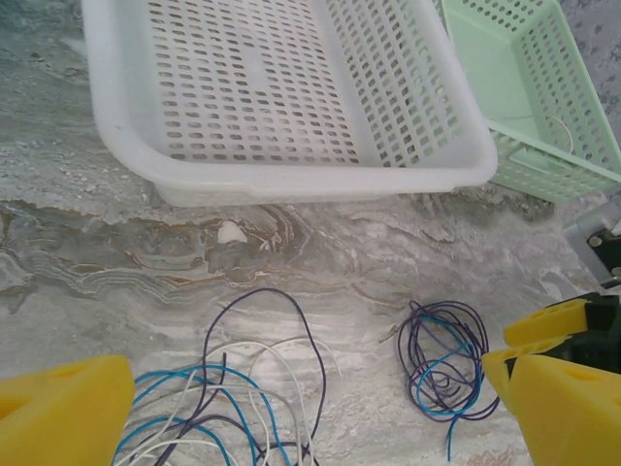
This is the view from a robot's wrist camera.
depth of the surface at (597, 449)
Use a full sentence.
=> The surface at (597, 449) appears at a camera distance of 6.6 cm.
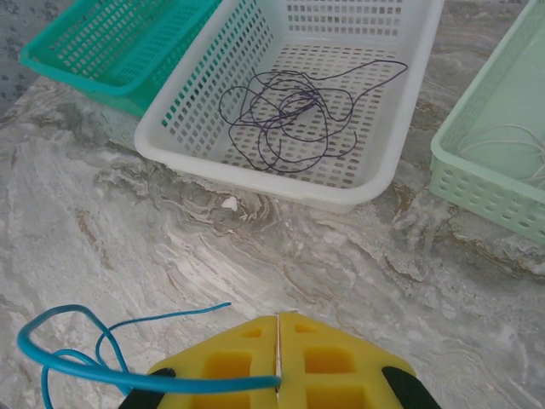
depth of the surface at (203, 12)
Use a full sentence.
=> The surface at (203, 12) appears at a camera distance of 43.1 cm.
